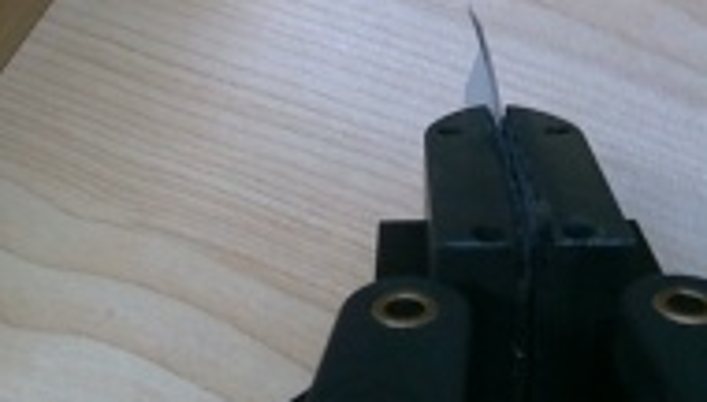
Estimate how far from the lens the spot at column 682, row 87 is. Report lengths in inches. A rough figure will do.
The depth is 7 inches.
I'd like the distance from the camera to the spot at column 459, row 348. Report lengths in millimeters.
Somewhere near 68 millimeters.
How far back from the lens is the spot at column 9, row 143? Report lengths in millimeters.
The camera is 212 millimeters from the spot at column 9, row 143.
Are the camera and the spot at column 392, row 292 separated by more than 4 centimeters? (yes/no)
yes
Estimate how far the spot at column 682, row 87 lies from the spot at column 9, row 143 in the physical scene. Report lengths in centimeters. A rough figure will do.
17 centimeters or so.
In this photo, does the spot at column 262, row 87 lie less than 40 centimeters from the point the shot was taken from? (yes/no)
yes
